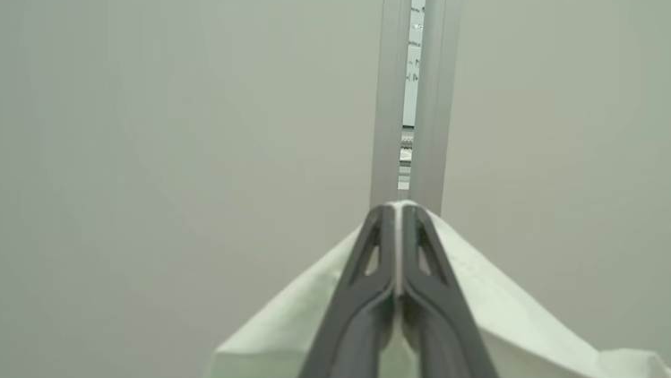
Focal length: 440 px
(1) Between point <72, 174> and point <336, 176>, what's the distance? Report lengths in centimeters. Use a full sentence.
Solution: A string stretched from point <72, 174> to point <336, 176> would measure 23.7 centimeters.
(2) What's the z-distance of point <463, 42> from the camera? Report lengths in centimeters. Use a full sentence.
Solution: From the look of it, point <463, 42> is 45.9 centimeters from the camera.
(3) What's the camera depth reading for point <278, 268>? Report lengths in centimeters. Use a full sentence.
Solution: From the lens, point <278, 268> is about 45.1 centimeters away.
(4) Does point <20, 184> appear closer to the camera than point <520, 55> in this picture?
Solution: yes
